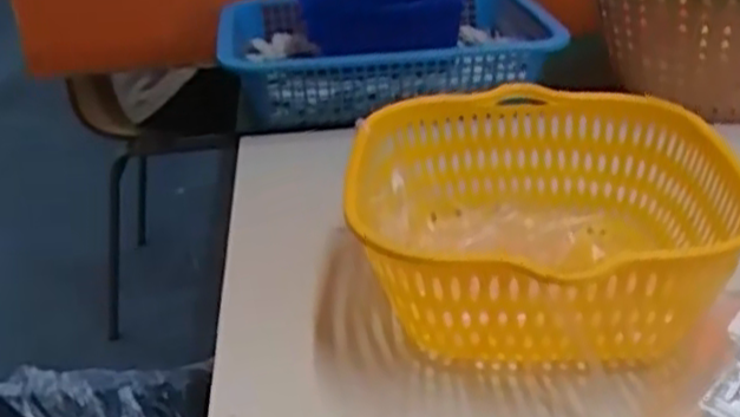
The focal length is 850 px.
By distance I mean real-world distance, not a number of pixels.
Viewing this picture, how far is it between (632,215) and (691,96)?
227mm

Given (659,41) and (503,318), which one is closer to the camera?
(503,318)

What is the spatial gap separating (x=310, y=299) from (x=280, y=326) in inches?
1.52

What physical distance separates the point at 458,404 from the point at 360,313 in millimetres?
87

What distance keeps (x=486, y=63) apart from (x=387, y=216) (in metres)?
0.266

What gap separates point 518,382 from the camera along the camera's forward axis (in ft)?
1.334

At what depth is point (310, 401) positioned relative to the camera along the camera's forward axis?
0.402 m

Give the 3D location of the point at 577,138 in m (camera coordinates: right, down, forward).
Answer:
(0.130, -0.044, 0.526)

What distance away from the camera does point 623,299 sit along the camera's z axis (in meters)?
0.367

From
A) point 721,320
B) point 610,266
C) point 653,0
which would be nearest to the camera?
point 610,266

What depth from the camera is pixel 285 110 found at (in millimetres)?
708

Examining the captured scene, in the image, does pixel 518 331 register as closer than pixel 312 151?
Yes

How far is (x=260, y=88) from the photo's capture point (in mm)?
717

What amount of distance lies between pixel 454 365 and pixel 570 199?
166 mm

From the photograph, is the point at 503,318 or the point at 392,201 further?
the point at 392,201

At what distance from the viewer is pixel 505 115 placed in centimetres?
53.1

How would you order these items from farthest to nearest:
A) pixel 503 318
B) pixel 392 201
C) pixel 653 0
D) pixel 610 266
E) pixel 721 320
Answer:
pixel 653 0 > pixel 392 201 > pixel 721 320 > pixel 503 318 > pixel 610 266

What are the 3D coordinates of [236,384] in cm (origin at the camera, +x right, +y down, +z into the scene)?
(-6.5, 8.5, 41.4)

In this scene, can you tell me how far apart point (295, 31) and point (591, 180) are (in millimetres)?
436

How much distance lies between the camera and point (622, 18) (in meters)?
0.696

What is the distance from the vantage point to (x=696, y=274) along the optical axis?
36.8 centimetres

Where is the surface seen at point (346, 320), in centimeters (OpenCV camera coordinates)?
(-1.3, 6.0, 45.7)

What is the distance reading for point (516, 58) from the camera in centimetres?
70.6
